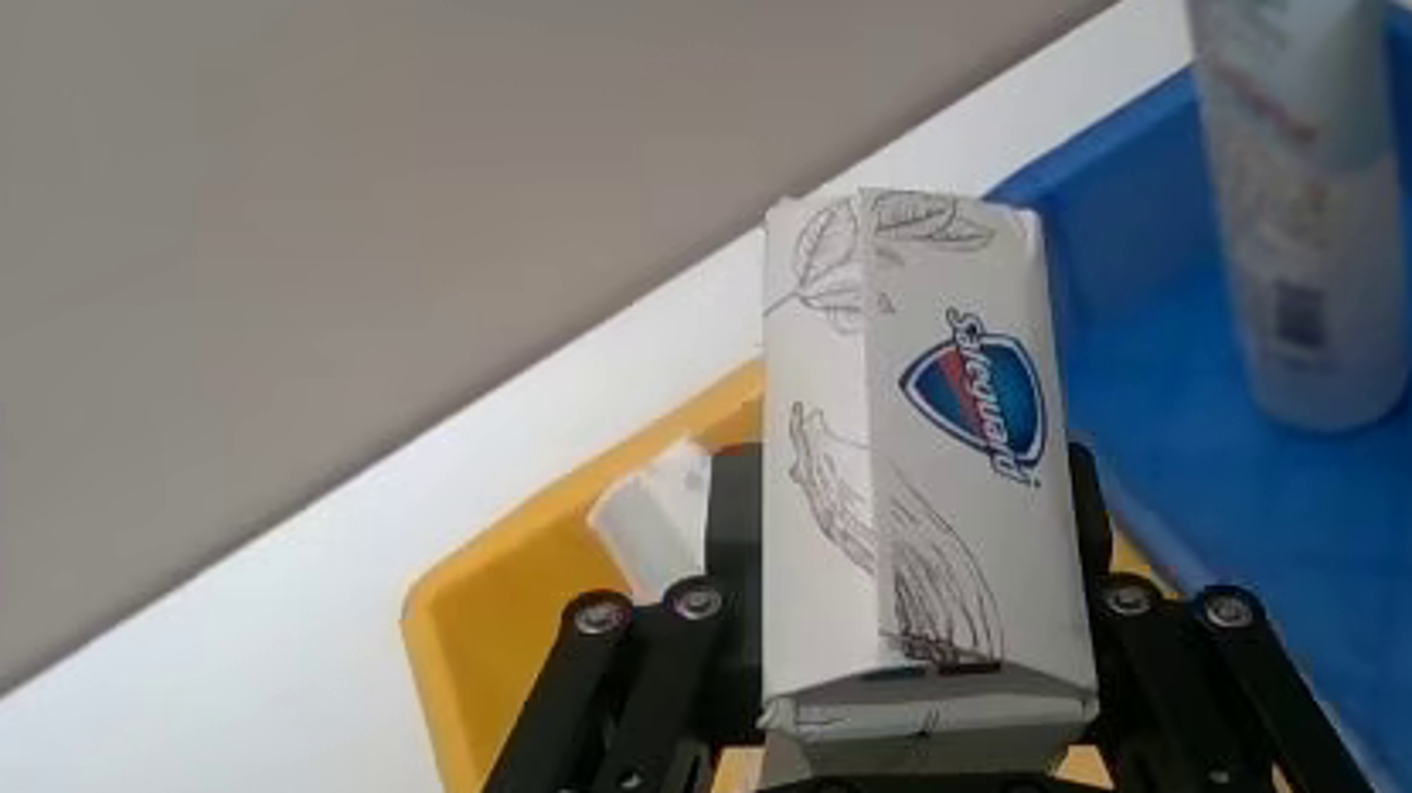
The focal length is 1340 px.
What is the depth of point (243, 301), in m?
0.483
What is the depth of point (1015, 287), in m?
0.156
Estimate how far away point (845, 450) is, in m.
0.143
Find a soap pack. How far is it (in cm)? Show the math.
Pixel: (916, 467)
Endpoints: (764, 485), (1066, 475)
Size in the image = sqrt((1066 - 764)**2 + (485 - 475)**2) = 302 px
Actual size ~ 3.3 cm
Depth = focal length * actual size / size in the image = 1340 * 3.3 / 302 = 14.6 cm
